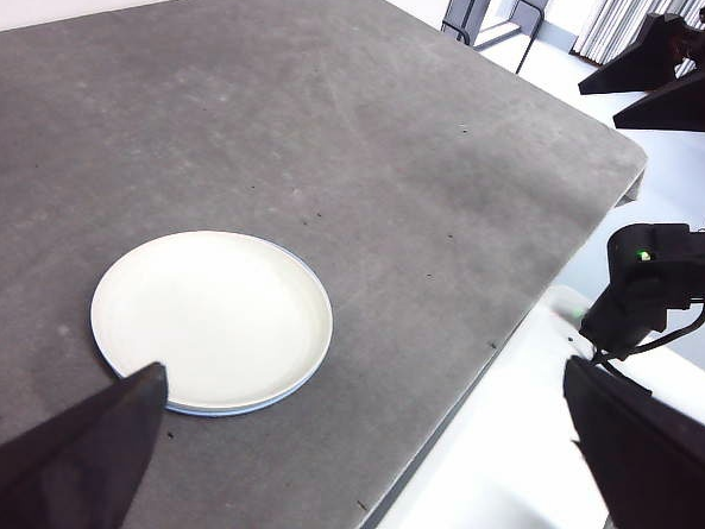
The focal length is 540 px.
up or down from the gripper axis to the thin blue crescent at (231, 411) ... down
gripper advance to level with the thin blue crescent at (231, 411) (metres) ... 0.262
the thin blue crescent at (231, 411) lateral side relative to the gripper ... left
